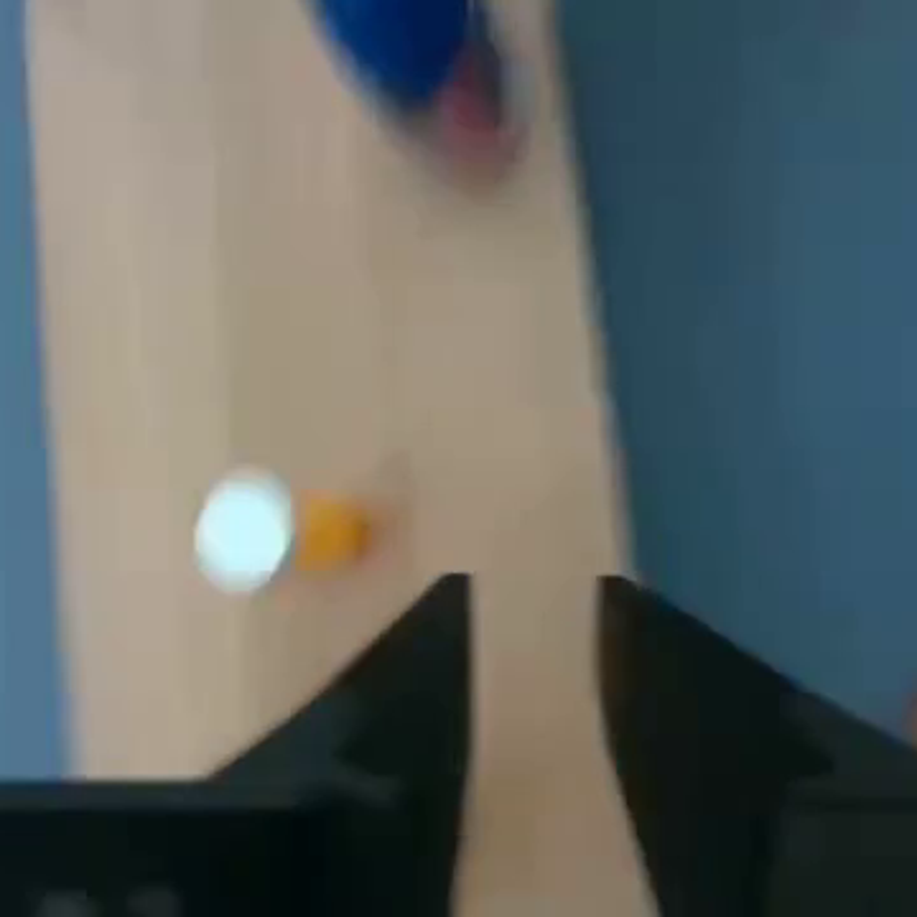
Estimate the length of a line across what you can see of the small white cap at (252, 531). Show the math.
Real size ≈ 2.4 cm
Opposite edges: (194, 531), (291, 531)
Size in the image = 291 - 194 = 97 px
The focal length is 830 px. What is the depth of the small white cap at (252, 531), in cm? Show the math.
Distance = focal length · real size / size in the image = 830 · 2.4 / 97 = 20.5 cm
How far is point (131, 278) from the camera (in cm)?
30.3
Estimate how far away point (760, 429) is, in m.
0.34
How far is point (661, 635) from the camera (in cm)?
8.5
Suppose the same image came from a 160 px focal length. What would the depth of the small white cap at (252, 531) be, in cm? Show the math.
Distance = focal length · real size / size in the image = 160 · 2.4 / 97 = 4.0 cm
